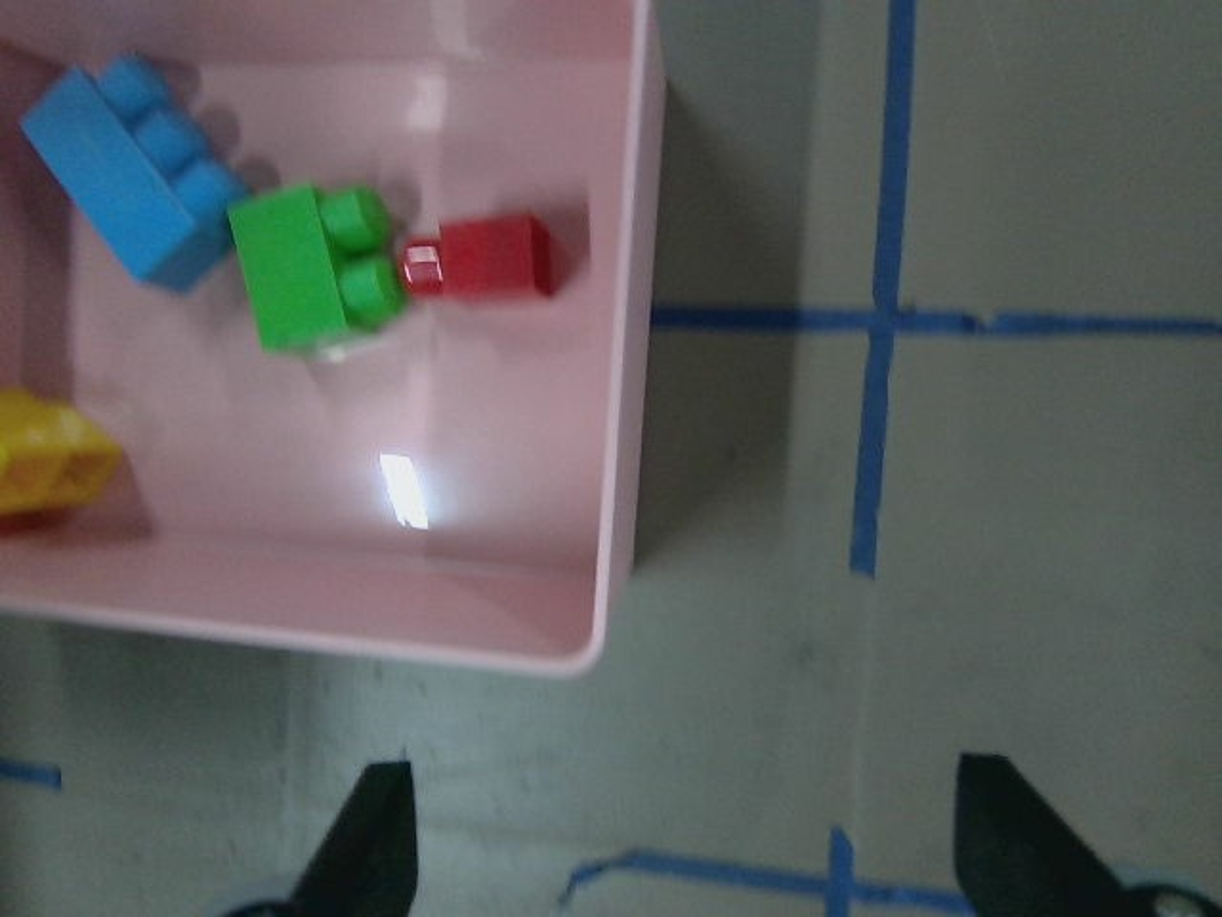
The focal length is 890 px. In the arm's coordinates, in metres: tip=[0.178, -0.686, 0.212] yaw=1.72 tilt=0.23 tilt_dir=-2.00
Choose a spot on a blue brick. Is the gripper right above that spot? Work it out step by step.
Blue brick: pixel (128, 157)
Where the gripper would land: (744, 602)
Error right in the image ~ -0.251 m
Error up in the image ~ 0.191 m
Image right, in the arm's axes = (cos(yaw), sin(yaw)) = (cos(1.72), sin(1.72)) = (-0.149, 0.989)
Image up, in the arm's axes = (-sin(yaw), cos(yaw)) = (-0.989, -0.149)
Move = error right * image right + error up * image up = -0.251 * (-0.149, 0.989) + 0.191 * (-0.989, -0.149) = (-0.152, -0.277) m
Goal = tip + move = (0.178, -0.686) + (-0.152, -0.277) = (0.026, -0.963) m
Distance to move = sqrt((-0.152)**2 + (-0.277)**2) = 0.316 m
Lined up (within 0.02 m)? 0.316 >= 0.02, so no
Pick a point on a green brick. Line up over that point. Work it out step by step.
Green brick: pixel (319, 276)
Where the gripper would land: (744, 602)
Error right in the image ~ -0.164 m
Error up in the image ~ 0.136 m
Image right, in the arm's axes = (cos(yaw), sin(yaw)) = (cos(1.72), sin(1.72)) = (-0.149, 0.989)
Image up, in the arm's axes = (-sin(yaw), cos(yaw)) = (-0.989, -0.149)
Move = error right * image right + error up * image up = -0.164 * (-0.149, 0.989) + 0.136 * (-0.989, -0.149) = (-0.110, -0.182) m
Goal = tip + move = (0.178, -0.686) + (-0.110, -0.182) = (0.068, -0.868) m
Distance to move = sqrt((-0.110)**2 + (-0.182)**2) = 0.213 m
Lined up already (within 0.02 m)? 0.213 >= 0.02, so no
